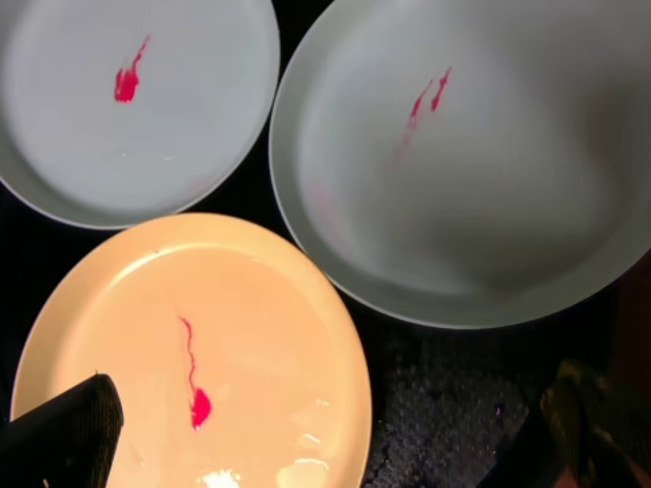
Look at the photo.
I need to know if point 139,212 is closer than 20 cm to the camera.
A. No B. Yes
-> A
depth of the blue plates near 121,109
A. 40.2 cm B. 100.1 cm C. 63.4 cm D. 25.4 cm
-> D
Checking: how far is the tray near 463,393 from my camera right now?
A. 20.4 cm B. 9.5 cm
-> A
